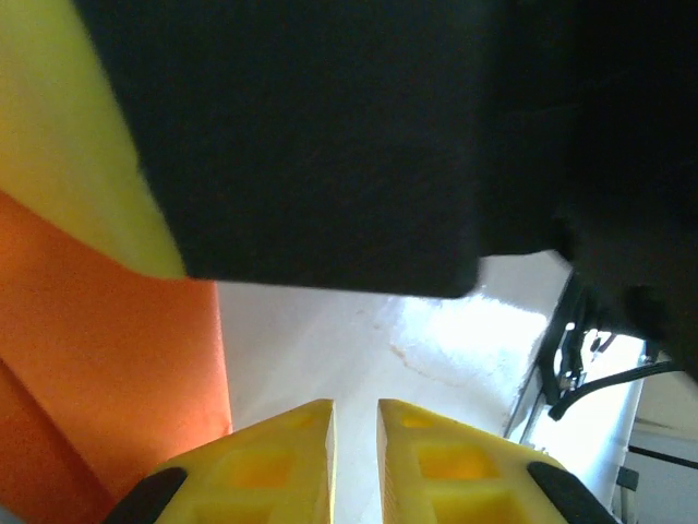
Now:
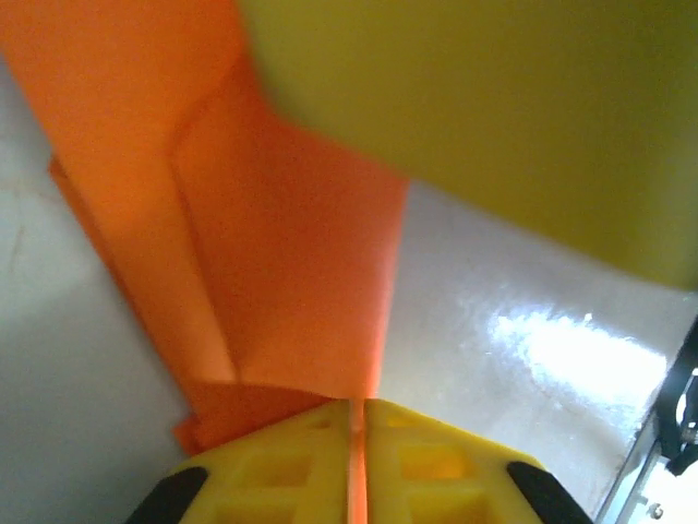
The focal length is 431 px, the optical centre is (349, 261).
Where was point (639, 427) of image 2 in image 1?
[523, 384]
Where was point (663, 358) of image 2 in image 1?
[541, 315]
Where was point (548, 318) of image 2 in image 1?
[418, 301]
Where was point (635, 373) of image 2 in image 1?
[514, 338]
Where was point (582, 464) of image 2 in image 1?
hidden
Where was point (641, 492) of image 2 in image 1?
[529, 440]
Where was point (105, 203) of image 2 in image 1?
out of view
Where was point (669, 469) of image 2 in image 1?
[550, 416]
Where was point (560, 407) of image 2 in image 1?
[439, 383]
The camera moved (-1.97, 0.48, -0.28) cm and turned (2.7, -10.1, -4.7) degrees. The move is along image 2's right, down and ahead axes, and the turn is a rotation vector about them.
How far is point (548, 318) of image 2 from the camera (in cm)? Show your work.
In image 1: (418, 301)
Lens distortion: small
With the camera's turn undone = (418, 301) rotated by (-2.7, 10.1, 4.7) degrees = (495, 333)
Shift in x = 495 - 548 = -53 px
Pixels from centre = 495 - 349 = 146 px
Depth = (focal length * move right - pixels from centre * move ahead) / shift = (431 * (-1.97) - 146 * (-0.28)) / (-53) = (-849.07 - (-40.88)) / (-53) = -808.19 / (-53) = 15.2 cm
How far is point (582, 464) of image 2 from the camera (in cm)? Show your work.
In image 1: hidden, so can't triangulate
Depth: about 19.0 cm
